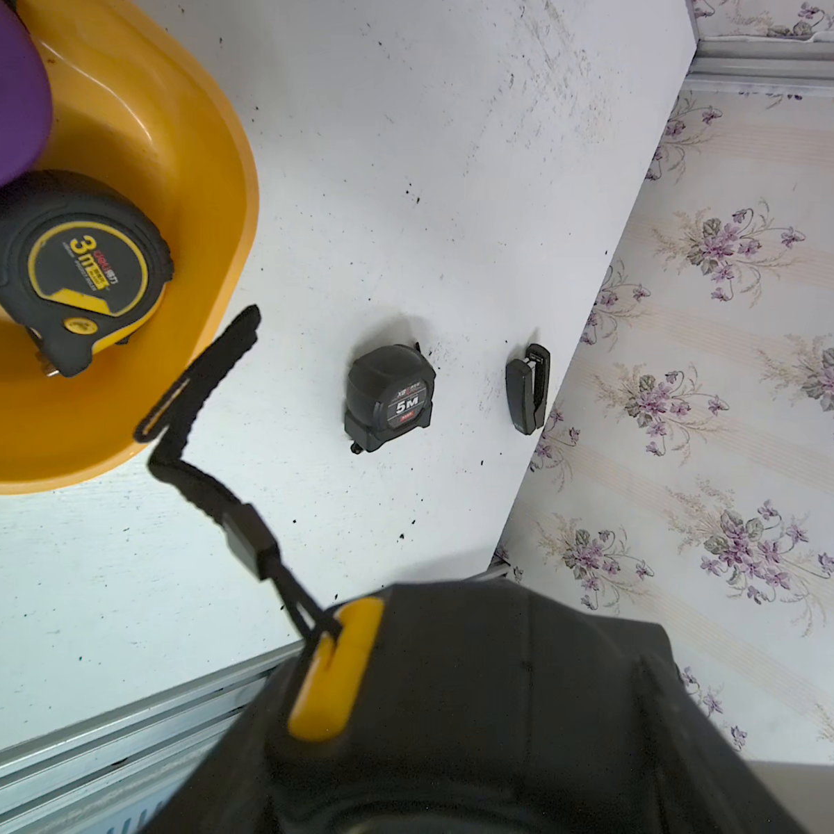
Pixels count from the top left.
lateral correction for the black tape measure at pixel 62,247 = Left.
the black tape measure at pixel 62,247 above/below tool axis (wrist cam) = 0.06 m up.
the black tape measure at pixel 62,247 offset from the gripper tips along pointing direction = 0.12 m.
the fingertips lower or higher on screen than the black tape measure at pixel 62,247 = Lower.
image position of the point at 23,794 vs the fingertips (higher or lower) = Lower.
